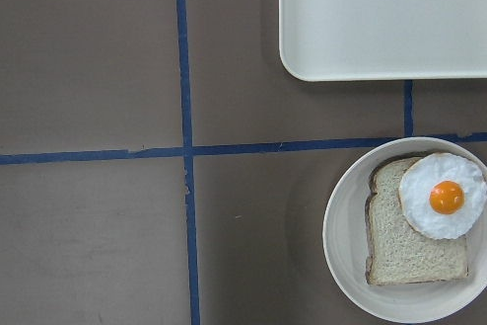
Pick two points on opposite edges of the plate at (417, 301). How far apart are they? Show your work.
True size ≈ 19.9 cm
Edge pixels: (415, 137), (415, 322)
Size in the image = 322 - 137 = 185 px
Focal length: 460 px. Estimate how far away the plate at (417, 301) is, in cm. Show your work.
Distance = focal length × true size / size in the image = 460 × 19.9 / 185 = 49.5 cm
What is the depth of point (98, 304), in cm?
50.7
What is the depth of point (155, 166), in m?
0.494
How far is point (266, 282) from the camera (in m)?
0.510
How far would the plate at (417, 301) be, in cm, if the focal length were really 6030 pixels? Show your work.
Distance = focal length × true size / size in the image = 6030 × 19.9 / 185 = 648.6 cm
